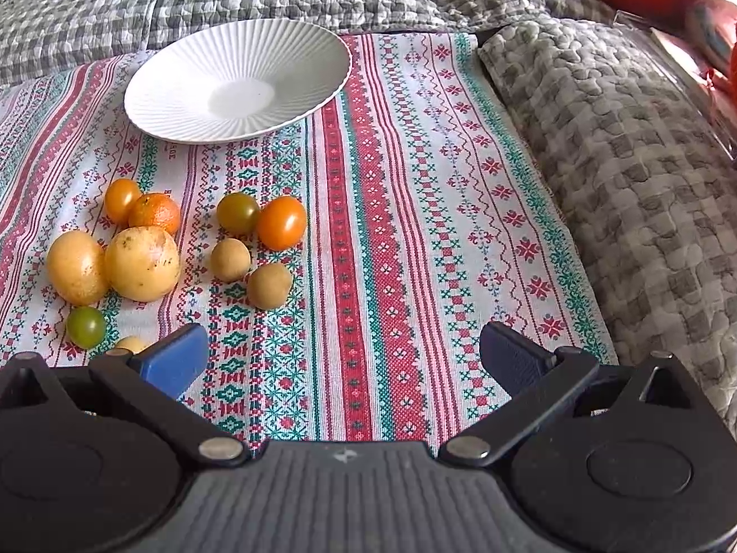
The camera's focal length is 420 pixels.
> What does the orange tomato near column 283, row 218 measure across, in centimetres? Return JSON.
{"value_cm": 3.6}
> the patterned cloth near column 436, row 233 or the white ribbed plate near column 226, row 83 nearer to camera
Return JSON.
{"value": "patterned cloth"}
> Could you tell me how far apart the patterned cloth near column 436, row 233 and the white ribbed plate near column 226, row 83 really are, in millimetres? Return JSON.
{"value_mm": 268}
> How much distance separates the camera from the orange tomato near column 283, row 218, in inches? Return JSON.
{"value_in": 10.6}
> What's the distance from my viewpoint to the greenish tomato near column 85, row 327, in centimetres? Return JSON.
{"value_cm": 22.5}
